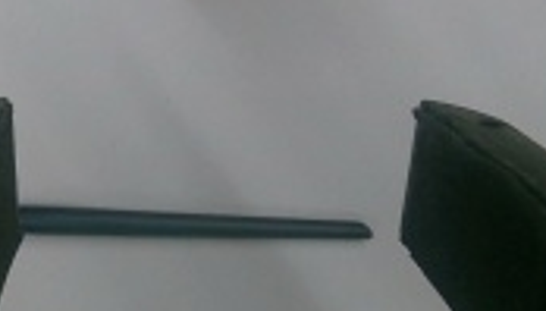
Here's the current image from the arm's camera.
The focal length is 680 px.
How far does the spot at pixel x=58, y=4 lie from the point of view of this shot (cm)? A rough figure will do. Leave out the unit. 19
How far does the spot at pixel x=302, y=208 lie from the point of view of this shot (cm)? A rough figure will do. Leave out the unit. 20
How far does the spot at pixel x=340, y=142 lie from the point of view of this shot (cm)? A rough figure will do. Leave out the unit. 21
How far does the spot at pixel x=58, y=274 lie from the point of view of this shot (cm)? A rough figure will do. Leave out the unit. 19
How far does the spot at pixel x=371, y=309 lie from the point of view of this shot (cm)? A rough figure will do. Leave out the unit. 20
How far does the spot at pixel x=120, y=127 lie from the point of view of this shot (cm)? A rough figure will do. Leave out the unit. 19
